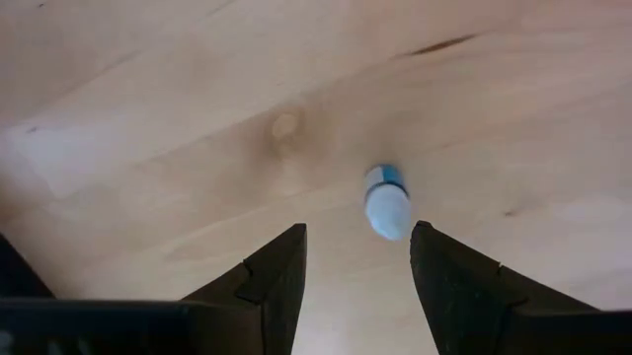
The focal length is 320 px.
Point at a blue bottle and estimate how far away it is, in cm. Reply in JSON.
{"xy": [386, 200], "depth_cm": 13.0}
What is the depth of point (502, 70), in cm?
13.2
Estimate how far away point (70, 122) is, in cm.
16.9
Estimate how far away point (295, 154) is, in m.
0.16
